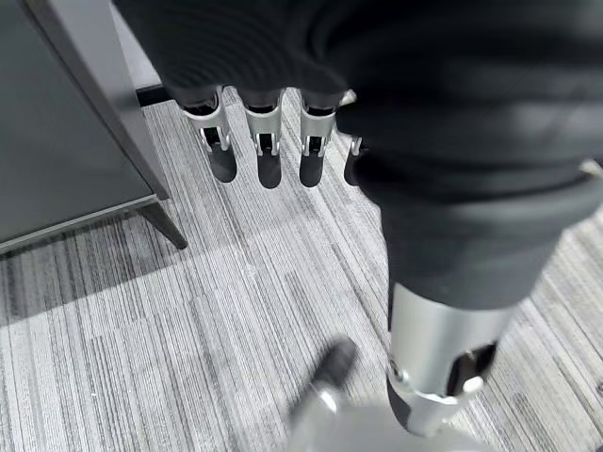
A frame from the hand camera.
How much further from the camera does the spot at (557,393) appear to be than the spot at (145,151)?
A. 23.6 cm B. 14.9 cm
A. 23.6 cm
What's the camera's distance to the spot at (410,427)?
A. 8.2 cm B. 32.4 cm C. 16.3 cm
A. 8.2 cm
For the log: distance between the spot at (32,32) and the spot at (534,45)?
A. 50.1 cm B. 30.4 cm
B. 30.4 cm
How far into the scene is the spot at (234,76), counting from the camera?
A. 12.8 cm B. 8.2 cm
B. 8.2 cm
